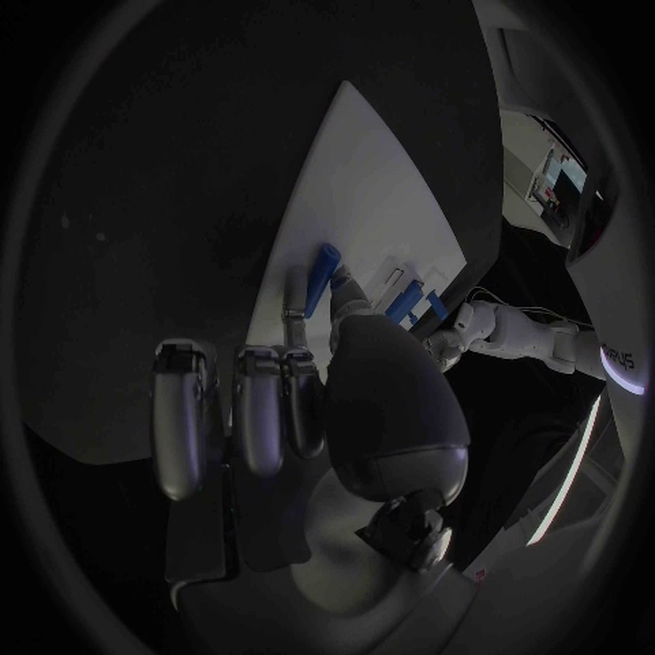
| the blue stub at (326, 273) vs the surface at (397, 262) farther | the surface at (397, 262) |
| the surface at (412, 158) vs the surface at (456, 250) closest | the surface at (412, 158) |
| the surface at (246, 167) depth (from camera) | 3 inches |
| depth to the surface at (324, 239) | 5 inches |
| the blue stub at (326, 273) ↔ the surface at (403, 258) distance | 4 inches |
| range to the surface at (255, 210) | 3 inches |
